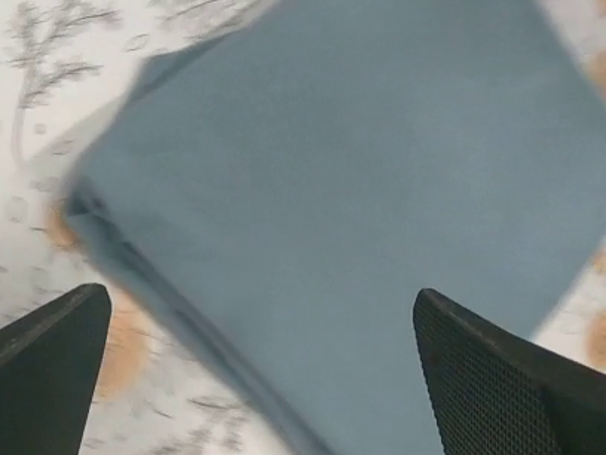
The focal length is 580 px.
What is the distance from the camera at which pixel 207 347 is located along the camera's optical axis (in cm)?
25.5

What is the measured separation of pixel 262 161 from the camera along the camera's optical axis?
0.255 m

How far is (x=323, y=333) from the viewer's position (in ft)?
0.863

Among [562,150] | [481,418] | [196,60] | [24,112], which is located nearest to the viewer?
[481,418]

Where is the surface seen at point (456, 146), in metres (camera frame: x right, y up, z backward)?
(0.079, 0.042, -0.307)

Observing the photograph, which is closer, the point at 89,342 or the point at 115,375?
the point at 89,342

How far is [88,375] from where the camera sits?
13.3cm

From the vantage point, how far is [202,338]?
0.254m

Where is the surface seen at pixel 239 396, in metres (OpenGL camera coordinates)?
(-0.029, -0.077, -0.266)

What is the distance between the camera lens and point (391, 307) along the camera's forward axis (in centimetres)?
28.4

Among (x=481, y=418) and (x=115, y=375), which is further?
(x=115, y=375)

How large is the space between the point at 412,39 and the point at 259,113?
93mm

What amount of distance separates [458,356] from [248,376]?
15.7 centimetres

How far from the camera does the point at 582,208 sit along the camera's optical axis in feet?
1.170

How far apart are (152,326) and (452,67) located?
0.198m

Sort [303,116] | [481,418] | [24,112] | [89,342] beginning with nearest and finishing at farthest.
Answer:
[481,418], [89,342], [24,112], [303,116]

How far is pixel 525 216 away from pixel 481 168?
0.131 ft

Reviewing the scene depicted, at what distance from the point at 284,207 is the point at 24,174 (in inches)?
4.26

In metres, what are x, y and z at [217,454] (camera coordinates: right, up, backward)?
(-0.039, -0.103, -0.261)

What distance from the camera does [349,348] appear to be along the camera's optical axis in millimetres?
270

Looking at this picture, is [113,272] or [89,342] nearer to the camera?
[89,342]

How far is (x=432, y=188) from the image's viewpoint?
0.300 meters

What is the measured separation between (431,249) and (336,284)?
6.0 cm
